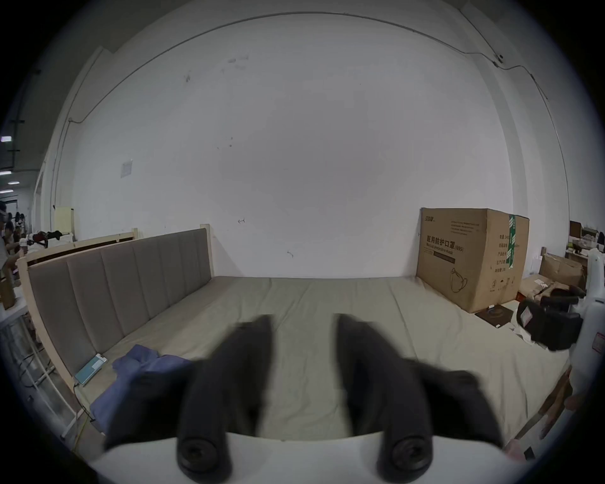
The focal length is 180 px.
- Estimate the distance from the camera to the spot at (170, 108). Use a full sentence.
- The image puts the spot at (170, 108) at a depth of 101.7 cm.
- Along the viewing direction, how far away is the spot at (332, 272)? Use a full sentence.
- Relative to the camera, the spot at (332, 272) sits at a depth of 117.3 cm.
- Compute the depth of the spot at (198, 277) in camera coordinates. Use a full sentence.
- From where the picture was taken, the spot at (198, 277) is about 98.0 cm away.
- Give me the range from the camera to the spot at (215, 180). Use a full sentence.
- The distance between the lens and the spot at (215, 180) is 111.4 cm.
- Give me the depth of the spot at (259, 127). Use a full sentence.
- The camera sees the spot at (259, 127) at a depth of 104.0 cm.
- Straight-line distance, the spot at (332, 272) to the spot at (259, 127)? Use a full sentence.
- Going straight from the spot at (332, 272) to the spot at (259, 127) covers 109.8 cm.
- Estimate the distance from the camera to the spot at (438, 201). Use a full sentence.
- The spot at (438, 201) lies at roughly 104.7 cm from the camera.
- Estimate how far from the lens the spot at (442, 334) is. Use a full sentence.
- From the lens, the spot at (442, 334) is about 47.3 cm away.
